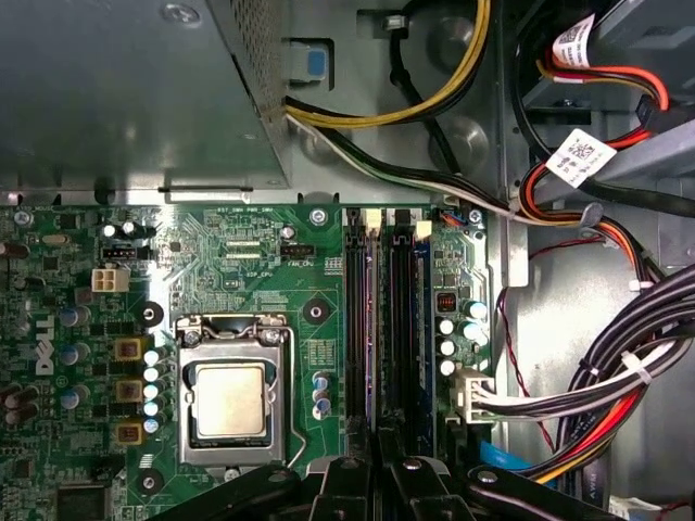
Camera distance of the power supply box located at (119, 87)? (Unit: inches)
The depth is 3.8 inches.
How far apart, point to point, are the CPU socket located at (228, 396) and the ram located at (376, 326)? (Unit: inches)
The distance is about 2.8 inches.
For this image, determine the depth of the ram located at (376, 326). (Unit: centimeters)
Depth: 19.1 centimeters.
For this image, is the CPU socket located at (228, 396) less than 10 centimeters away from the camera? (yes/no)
no
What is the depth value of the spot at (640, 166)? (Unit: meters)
Its depth is about 0.119 meters.
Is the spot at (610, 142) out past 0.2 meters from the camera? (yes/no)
no
